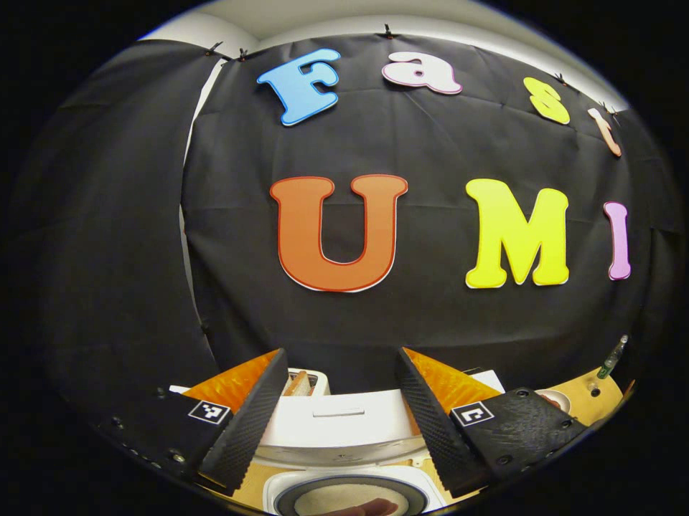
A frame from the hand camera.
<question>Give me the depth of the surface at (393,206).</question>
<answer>482 millimetres</answer>
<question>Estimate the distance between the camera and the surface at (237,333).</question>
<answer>556 millimetres</answer>
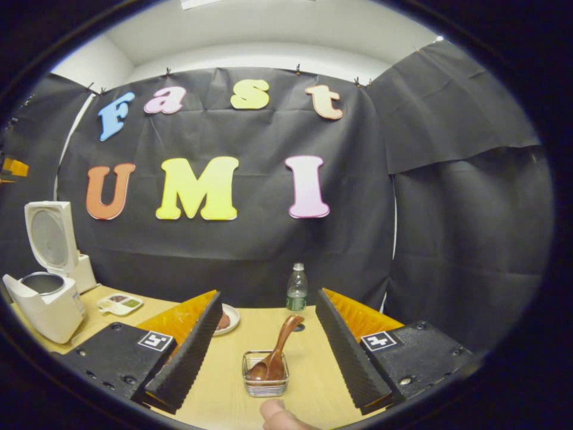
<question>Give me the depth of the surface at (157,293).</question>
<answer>650 millimetres</answer>
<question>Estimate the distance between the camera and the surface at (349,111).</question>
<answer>881 millimetres</answer>
